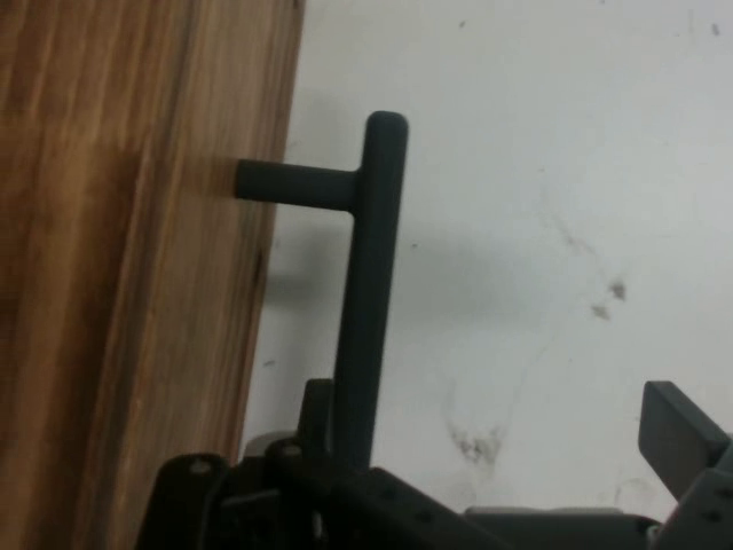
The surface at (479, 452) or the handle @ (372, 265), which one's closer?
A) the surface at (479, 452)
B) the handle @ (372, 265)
B
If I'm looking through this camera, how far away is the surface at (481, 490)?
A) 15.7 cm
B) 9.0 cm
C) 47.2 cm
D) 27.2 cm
D
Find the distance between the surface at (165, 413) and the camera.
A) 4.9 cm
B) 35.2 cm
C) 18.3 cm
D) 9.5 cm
C
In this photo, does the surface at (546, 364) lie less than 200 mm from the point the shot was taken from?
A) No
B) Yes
A
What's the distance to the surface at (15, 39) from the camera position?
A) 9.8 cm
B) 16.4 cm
B
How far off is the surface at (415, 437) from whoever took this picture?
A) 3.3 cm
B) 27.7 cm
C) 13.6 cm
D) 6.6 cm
B
